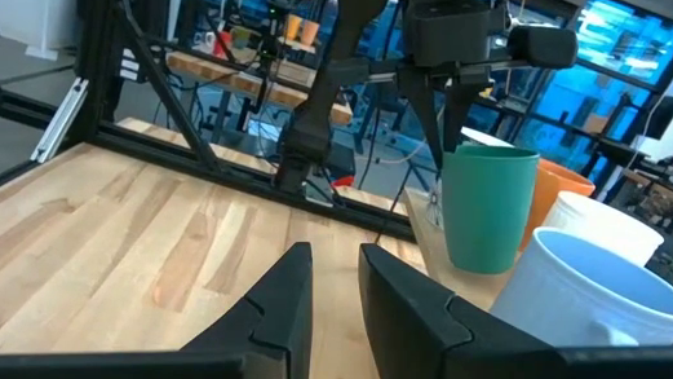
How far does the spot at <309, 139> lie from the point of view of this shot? roughly 0.69 meters
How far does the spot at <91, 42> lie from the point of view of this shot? roughly 0.62 meters
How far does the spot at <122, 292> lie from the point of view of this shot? roughly 0.41 meters
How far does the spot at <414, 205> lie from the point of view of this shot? roughly 0.52 meters
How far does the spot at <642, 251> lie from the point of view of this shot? roughly 0.36 meters
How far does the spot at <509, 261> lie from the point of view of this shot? roughly 0.36 meters
